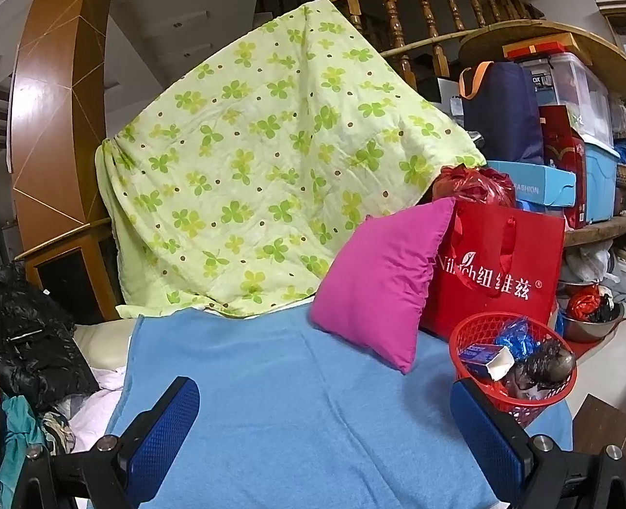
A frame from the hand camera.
Locate the green clover-print quilt with one point.
(265, 165)
Please estimate how far point (193, 296) lies from the blue blanket seen at (304, 427).
0.765 m
does the camera sit more than 0.2 m from the crinkled blue wrapper
Answer yes or no.
yes
At which pixel can you see the magenta pillow, and how far away, in meters?
(381, 282), 0.638 m
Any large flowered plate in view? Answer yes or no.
no
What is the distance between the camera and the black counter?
black counter not found
